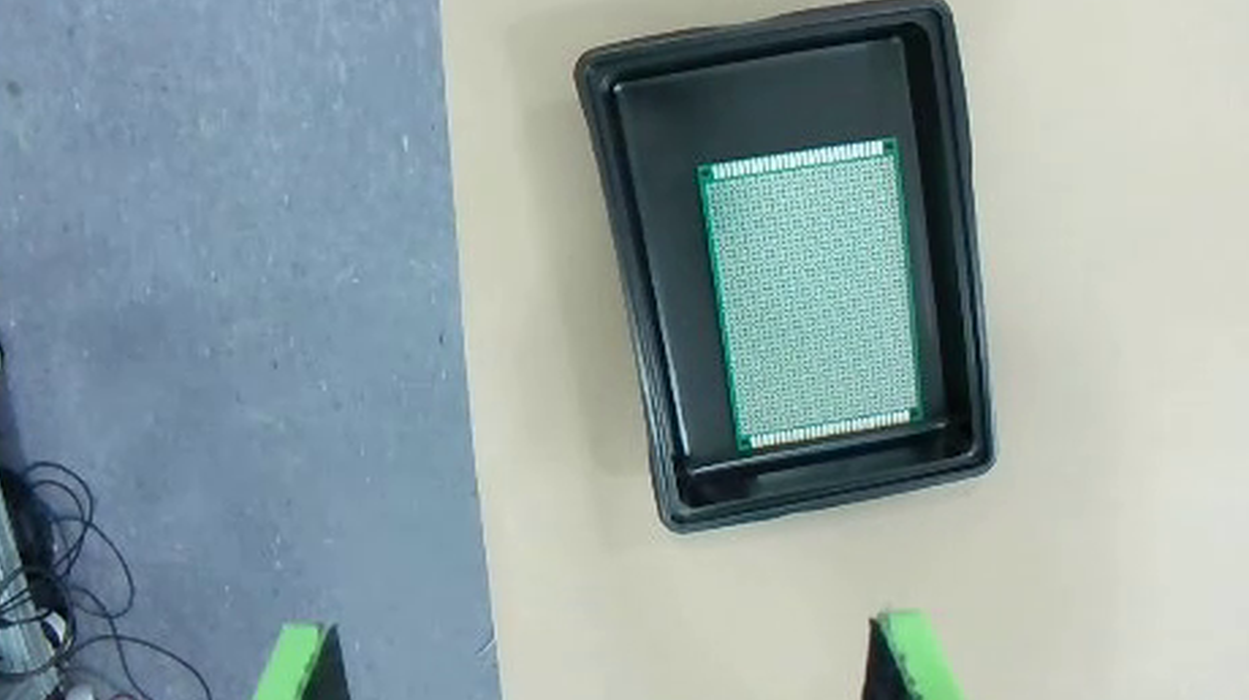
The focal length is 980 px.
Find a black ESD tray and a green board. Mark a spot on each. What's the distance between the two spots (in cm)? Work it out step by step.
Black ESD tray: at (843, 74), depth ≈ 35.8 cm
Green board: at (807, 229), depth ≈ 37.8 cm
Gap in the image plane ≈ 5.9 cm
Depth gap = 37.8 - 35.8 = 2.0 cm
Straight-line distance = √(gap in the image plane² + depth gap²) = √(5.9² + 2.0²) = 6.2 cm
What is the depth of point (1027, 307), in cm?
38.8
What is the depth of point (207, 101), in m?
1.241
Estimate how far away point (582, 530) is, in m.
0.419
